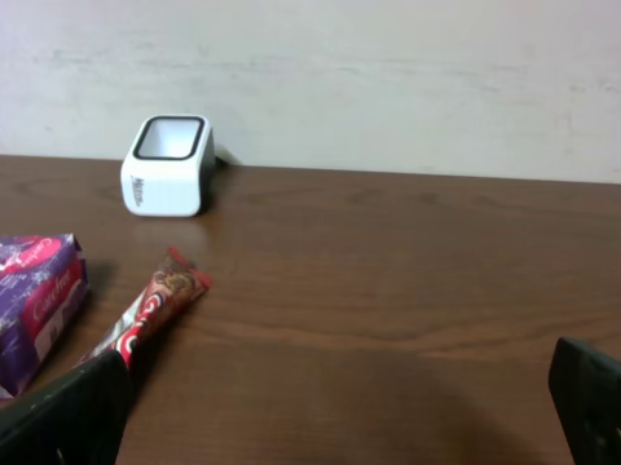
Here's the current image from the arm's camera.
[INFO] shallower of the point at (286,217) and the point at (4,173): The point at (286,217).
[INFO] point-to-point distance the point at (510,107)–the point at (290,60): 296 mm.
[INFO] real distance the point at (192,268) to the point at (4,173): 386 mm.
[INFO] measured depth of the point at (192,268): 409 mm.
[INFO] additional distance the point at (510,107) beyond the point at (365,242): 94 mm.
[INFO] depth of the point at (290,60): 543 mm.
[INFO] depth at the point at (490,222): 483 mm.
